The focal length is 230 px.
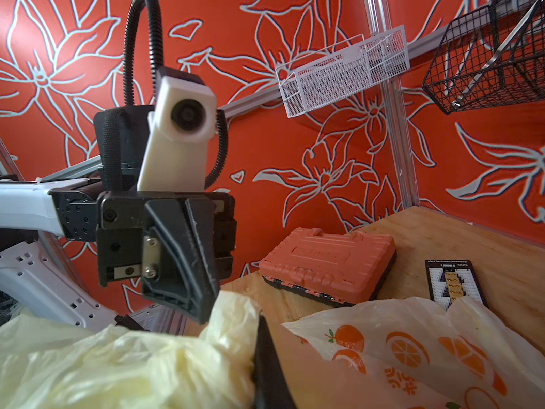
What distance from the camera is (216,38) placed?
568 mm

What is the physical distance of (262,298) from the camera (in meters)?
0.556

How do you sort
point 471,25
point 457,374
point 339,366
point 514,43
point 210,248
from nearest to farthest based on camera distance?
point 339,366 → point 210,248 → point 457,374 → point 514,43 → point 471,25

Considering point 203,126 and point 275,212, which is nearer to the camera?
point 203,126

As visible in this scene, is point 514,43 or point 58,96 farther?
point 58,96

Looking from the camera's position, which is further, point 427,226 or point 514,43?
point 427,226

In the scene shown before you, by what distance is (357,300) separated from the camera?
1.362ft

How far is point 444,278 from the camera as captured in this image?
431 millimetres

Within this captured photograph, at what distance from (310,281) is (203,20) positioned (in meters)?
0.633

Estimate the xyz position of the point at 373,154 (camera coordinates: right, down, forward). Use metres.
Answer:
(0.305, -0.143, 0.728)

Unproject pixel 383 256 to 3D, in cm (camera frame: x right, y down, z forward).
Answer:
(22.1, 9.8, 48.5)

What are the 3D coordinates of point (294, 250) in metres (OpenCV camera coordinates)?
(0.052, 0.109, 0.592)

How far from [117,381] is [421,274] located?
0.539 meters

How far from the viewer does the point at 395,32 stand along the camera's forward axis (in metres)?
0.498

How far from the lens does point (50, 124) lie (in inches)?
21.09

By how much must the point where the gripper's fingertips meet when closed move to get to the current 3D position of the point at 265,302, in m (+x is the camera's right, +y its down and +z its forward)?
(-0.012, 0.164, 0.444)

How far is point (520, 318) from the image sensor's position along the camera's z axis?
0.355 m

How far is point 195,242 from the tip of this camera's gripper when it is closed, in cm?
6.8

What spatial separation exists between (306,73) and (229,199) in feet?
1.366

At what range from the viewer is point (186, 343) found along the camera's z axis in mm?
69

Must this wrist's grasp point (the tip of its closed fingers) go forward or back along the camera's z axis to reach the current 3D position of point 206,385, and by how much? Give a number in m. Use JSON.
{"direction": "back", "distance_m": 0.035}

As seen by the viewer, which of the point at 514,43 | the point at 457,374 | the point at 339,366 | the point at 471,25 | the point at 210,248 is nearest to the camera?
the point at 339,366

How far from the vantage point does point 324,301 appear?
0.469m

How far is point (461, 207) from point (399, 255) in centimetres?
22.0

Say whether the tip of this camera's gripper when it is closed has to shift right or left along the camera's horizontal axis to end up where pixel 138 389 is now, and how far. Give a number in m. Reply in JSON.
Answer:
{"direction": "left", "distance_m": 0.030}

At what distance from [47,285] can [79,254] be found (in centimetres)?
39.1

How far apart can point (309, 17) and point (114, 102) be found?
55.1cm
